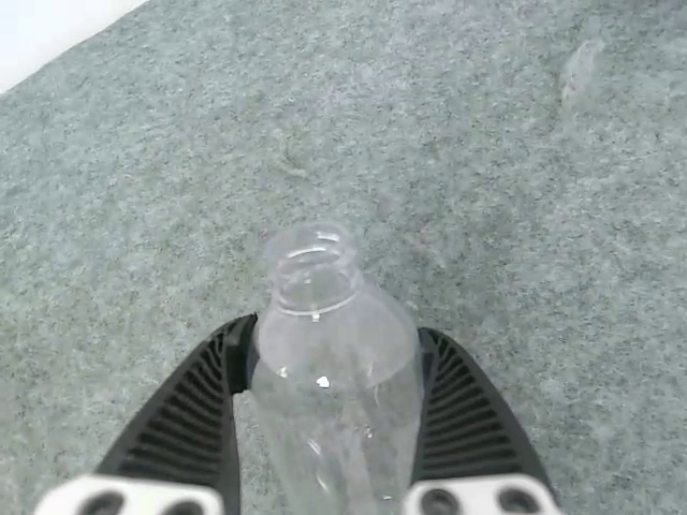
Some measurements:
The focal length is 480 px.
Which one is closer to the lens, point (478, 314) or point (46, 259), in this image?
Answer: Point (478, 314)
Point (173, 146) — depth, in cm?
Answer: Around 33.4 centimetres
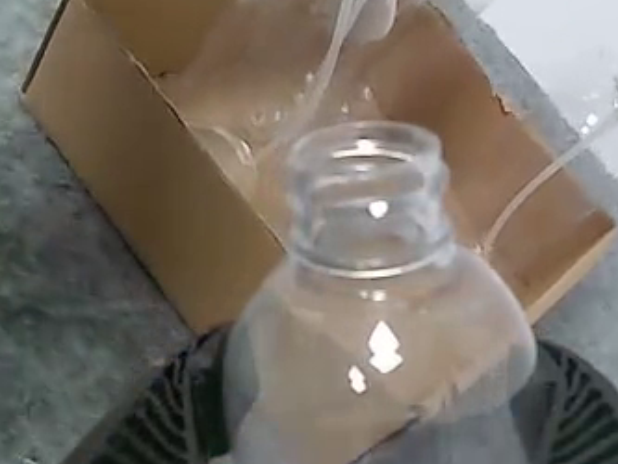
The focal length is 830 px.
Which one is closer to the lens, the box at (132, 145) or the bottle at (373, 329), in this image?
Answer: The bottle
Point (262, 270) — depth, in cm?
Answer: Around 22.6 centimetres
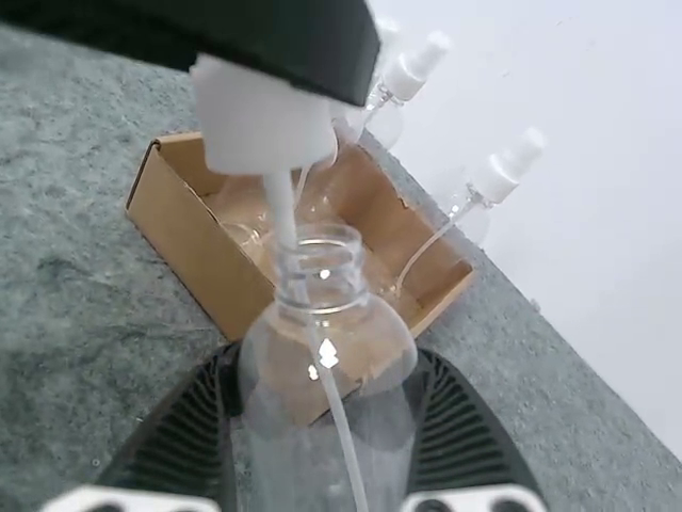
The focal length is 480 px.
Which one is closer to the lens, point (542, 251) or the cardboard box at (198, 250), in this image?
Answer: The cardboard box at (198, 250)
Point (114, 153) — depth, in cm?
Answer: Around 28.7 centimetres
